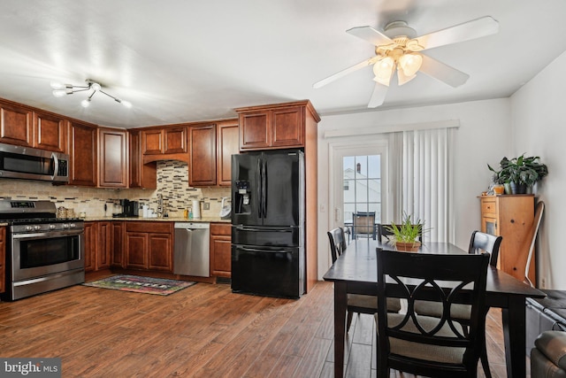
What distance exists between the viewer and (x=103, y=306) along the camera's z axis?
3244mm

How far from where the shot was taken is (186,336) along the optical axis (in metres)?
2.54

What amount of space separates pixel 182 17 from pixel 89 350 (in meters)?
2.52

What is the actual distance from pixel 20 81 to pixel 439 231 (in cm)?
495

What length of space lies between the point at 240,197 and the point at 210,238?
2.71ft

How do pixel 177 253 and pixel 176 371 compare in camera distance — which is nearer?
pixel 176 371

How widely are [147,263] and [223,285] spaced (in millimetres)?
1277

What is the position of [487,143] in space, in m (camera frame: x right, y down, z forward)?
(2.51, -0.55, 3.71)

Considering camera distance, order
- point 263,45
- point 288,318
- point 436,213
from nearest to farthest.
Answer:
point 263,45
point 288,318
point 436,213

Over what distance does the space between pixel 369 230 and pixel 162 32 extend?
3370mm

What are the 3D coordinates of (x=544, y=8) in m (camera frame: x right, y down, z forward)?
(1.69, -1.17, 1.96)

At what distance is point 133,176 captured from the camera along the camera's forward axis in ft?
16.4

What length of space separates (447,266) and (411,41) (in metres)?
1.39

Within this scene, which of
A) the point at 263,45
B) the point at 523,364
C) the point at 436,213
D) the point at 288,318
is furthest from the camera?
the point at 436,213

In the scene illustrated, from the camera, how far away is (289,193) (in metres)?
3.56

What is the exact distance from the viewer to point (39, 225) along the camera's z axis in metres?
3.68

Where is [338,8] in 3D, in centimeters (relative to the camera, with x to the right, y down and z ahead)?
(35, -115, 193)

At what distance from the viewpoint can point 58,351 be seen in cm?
226

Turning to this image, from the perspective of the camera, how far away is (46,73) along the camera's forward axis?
289cm

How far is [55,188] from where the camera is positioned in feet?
14.7

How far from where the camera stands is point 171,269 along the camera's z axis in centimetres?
435

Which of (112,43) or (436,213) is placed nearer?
(112,43)

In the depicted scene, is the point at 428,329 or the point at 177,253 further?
the point at 177,253
